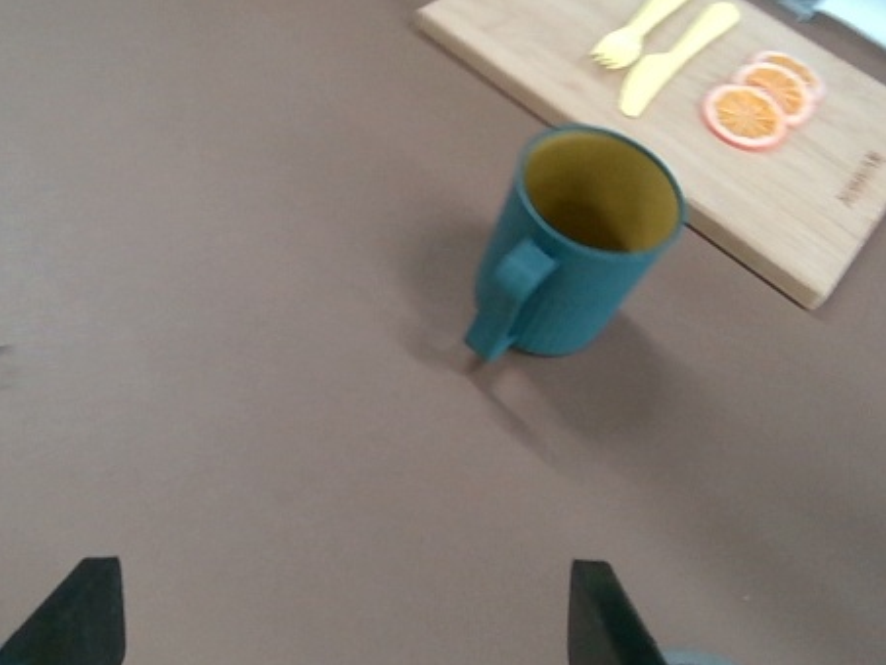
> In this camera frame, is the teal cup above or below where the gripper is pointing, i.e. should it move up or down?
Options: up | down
up
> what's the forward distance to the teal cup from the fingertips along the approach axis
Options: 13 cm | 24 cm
24 cm
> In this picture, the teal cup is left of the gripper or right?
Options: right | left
right
